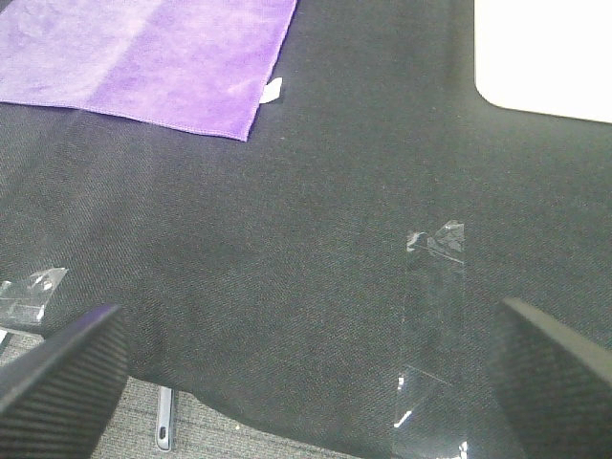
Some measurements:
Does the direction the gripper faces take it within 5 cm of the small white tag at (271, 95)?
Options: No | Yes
Yes
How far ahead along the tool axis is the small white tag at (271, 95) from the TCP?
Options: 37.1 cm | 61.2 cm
37.1 cm
